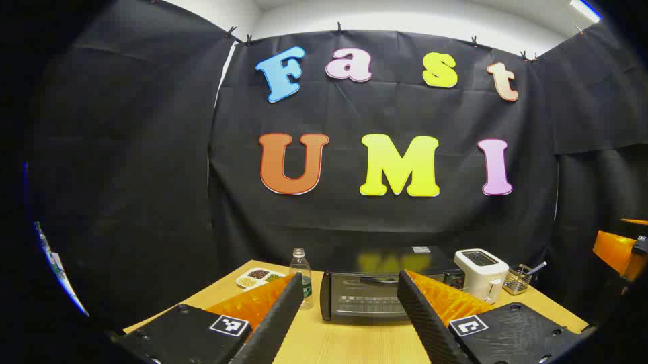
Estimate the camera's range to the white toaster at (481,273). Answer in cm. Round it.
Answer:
roughly 39 cm
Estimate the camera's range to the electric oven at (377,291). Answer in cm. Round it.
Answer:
roughly 41 cm
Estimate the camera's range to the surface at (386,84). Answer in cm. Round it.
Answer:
roughly 88 cm
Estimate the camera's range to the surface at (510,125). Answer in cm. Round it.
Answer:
roughly 69 cm
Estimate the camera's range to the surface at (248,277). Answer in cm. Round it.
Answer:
roughly 65 cm
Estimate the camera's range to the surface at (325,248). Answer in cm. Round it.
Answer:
roughly 87 cm
